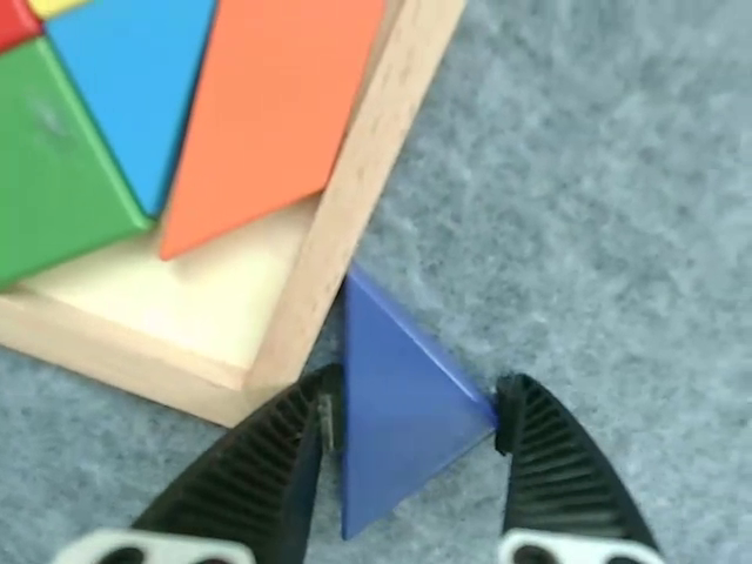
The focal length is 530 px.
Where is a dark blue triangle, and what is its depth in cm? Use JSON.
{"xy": [394, 405], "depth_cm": 10.9}
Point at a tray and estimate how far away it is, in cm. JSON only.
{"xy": [354, 200], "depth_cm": 9.8}
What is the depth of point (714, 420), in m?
0.124
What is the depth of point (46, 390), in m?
0.119
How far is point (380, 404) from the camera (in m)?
0.110
